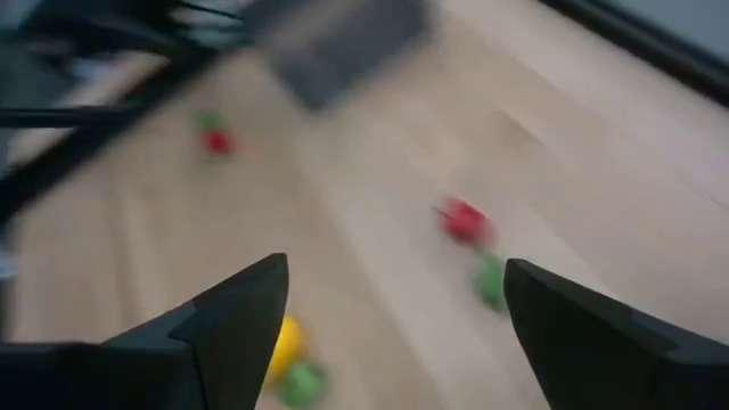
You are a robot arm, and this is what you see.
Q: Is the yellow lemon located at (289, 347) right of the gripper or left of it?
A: Left
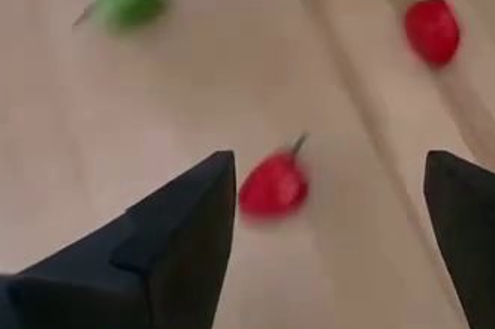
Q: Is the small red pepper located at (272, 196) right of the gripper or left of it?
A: Left
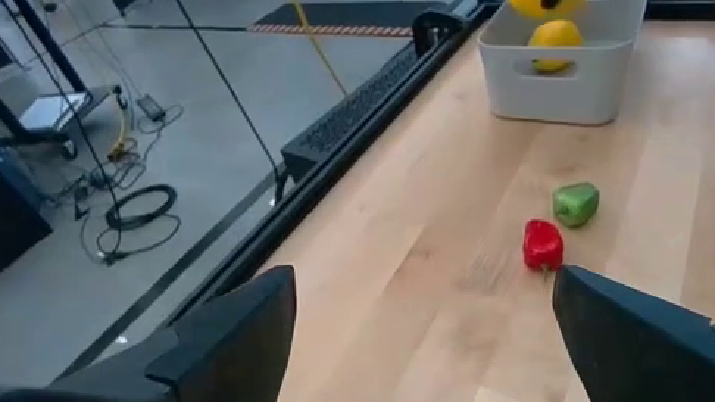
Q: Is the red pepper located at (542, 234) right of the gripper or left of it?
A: Right
